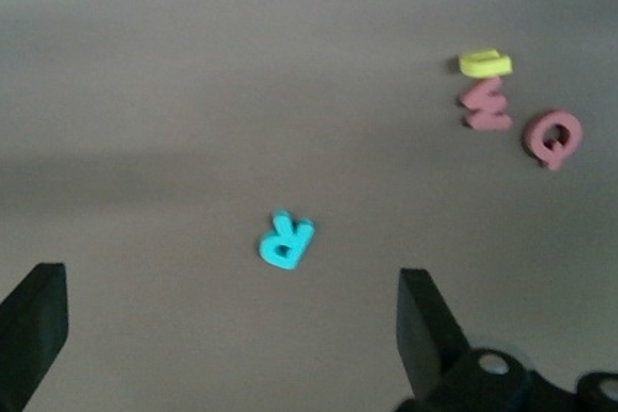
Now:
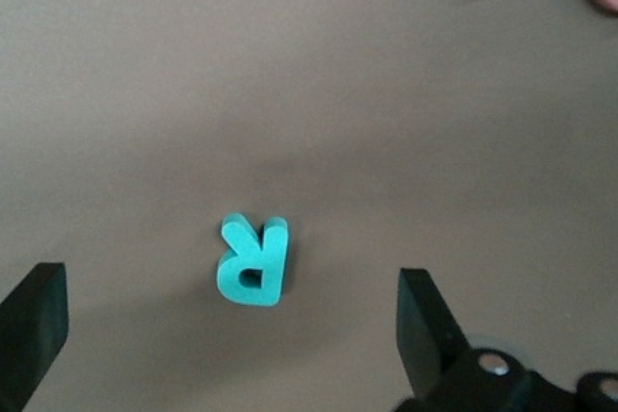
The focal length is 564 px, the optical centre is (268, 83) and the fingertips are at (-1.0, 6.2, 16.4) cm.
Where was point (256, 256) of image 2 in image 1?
[289, 238]
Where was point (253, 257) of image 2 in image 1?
[288, 239]
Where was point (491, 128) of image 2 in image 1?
[447, 199]
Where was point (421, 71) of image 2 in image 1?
[419, 158]
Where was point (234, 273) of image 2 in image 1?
[272, 245]
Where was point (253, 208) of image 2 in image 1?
[294, 209]
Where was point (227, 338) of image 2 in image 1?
[253, 281]
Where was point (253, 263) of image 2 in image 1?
[286, 242]
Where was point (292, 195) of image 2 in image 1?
[320, 207]
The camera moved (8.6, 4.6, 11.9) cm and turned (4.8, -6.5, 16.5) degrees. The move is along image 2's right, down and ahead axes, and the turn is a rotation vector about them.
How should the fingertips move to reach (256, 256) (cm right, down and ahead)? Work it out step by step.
Match in image 1: (289, 238)
Lens distortion: small
Without the rotation = (289, 238) rotated by (-4.8, 6.5, -16.5) degrees = (406, 270)
Shift in x = 406 - 256 = 150 px
Pixels from centre = 406 - 268 = 138 px
Depth = (focal length · move right - pixels from centre · move ahead) / shift = (564 · 8.6 - 138 · 11.9) / 150 = (4850.4 - 1642.2) / 150 = 3208.2 / 150 = 21.4 cm
Right of the camera = (x - centre x) · depth / focal length = (256 - 268) · 21.4 / 564 = -0.5 cm
Down from the camera = (y - centre y) · depth / focal length = (256 - 83) · 21.4 / 564 = 6.6 cm
Offset = (right, down, depth) - fingertips = (-0.5, 6.6, 21.4) - (-1.0, 6.2, 16.4) = (0.5, 0.4, 5.0) cm
Between the fingers? no
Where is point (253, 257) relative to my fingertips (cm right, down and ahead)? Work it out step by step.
Match in image 1: (288, 239)
Lens distortion: small
Without the rotation = (288, 239) rotated by (-4.8, 6.5, -16.5) degrees = (406, 271)
Shift in x = 406 - 253 = 153 px
Pixels from centre = 406 - 268 = 138 px
Depth = (focal length · move right - pixels from centre · move ahead) / shift = (564 · 8.6 - 138 · 11.9) / 153 = (4850.4 - 1642.2) / 153 = 3208.2 / 153 = 21.0 cm
Right of the camera = (x - centre x) · depth / focal length = (253 - 268) · 21.0 / 564 = -0.6 cm
Down from the camera = (y - centre y) · depth / focal length = (257 - 83) · 21.0 / 564 = 6.5 cm
Offset = (right, down, depth) - fingertips = (-0.6, 6.5, 21.0) - (-1.0, 6.2, 16.4) = (0.4, 0.3, 4.6) cm
Between the fingers? no
